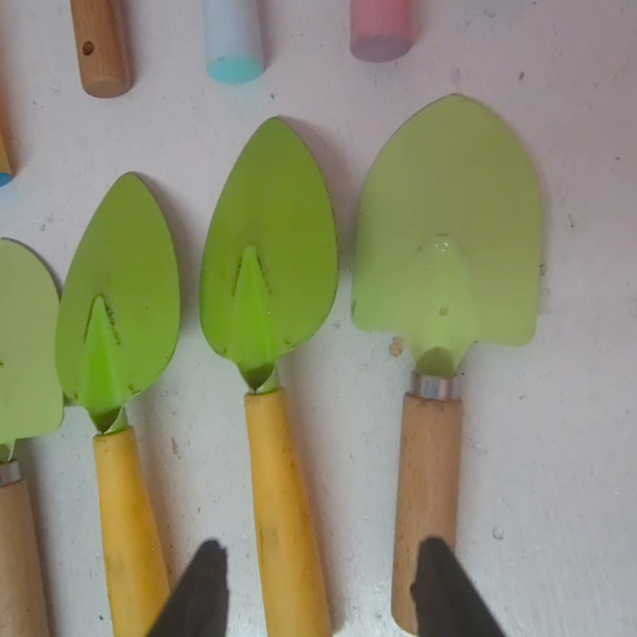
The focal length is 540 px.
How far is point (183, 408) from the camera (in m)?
0.250
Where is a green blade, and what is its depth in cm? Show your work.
Location: (272, 242)
Edges: (268, 119), (268, 389)
Span in pixels = 389 − 119 = 270 px
Real span ≈ 11.3 cm
Distance from the camera = focal length × real span / span in pixels = 540 × 11.3 / 270 = 22.6 cm
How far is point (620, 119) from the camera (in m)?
0.213
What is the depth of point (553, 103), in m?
0.220
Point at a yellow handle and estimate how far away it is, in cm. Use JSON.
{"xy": [298, 623], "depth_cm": 20.5}
